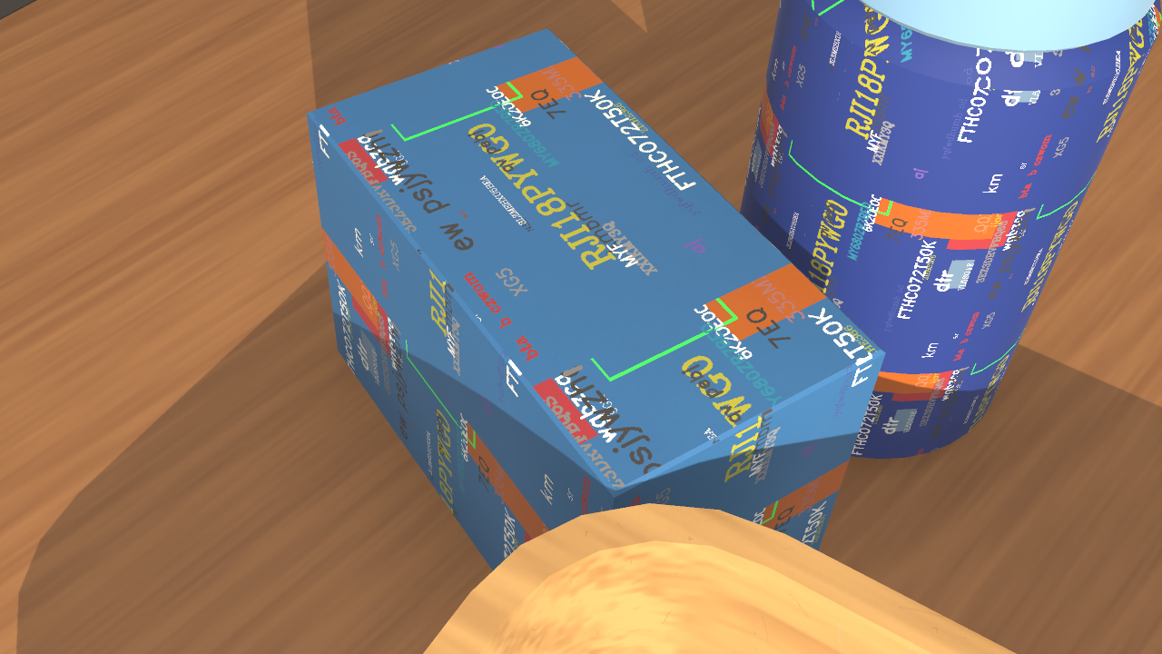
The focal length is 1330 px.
### Which of the box at (574, 307) and pixel (871, 524) is the camera farther from? Tell me briefly.
I think pixel (871, 524).

### Find the distance between pixel (337, 109) and the camera. Roughly is fine. Tell me briefly.
Roughly 0.30 m.

### If I'm looking through this camera, how far away is pixel (480, 193)? Roughly is fine. Tell me briefly.
0.28 m or so.

### Give the depth of pixel (721, 607) relative to the camera. Roughly is fine. Tell me briefly.
That's 0.23 m.

### Of pixel (423, 339) and pixel (249, 105), which lies nearer to the camera? Tell me briefly.
Pixel (423, 339) is nearer.

### Find the depth of pixel (878, 246). Roughly is fine. Tell me briefly.
That's 0.28 m.

### What is the direct line distance between pixel (878, 246) and the box at (574, 307)? Roughly is fine. Tell me briefly.
Roughly 0.07 m.

### Give an estimate of the distance between pixel (337, 109) and pixel (423, 339). Roughly is fine. Tell me briefly.
approx 0.06 m

